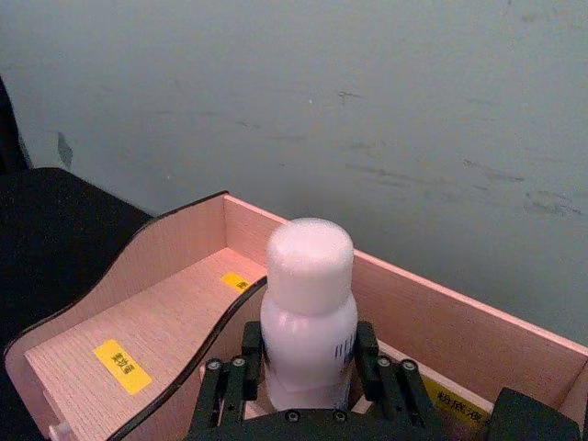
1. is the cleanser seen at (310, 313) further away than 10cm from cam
Yes
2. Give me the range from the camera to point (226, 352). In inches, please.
Its depth is about 8.4in.
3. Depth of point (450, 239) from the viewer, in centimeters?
29.0cm, roughly.
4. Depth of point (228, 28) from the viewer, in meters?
Depth: 0.346m.
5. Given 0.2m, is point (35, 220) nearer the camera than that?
No
